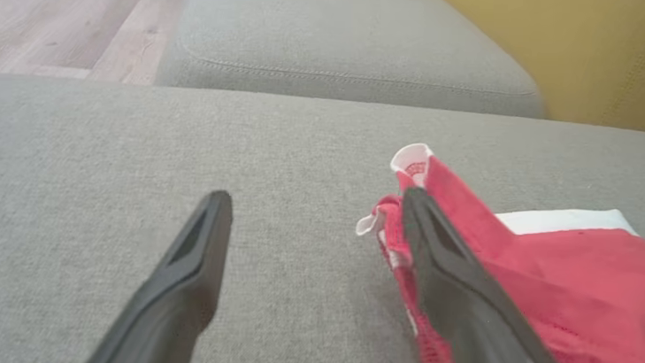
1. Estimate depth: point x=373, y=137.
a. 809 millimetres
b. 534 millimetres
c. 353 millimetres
c.
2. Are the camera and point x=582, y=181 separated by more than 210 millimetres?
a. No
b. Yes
b.
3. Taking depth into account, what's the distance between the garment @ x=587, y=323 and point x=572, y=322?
5 millimetres
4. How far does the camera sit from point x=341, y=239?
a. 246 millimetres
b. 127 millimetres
a.
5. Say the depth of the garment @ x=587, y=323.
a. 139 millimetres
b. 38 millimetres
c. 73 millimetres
a.
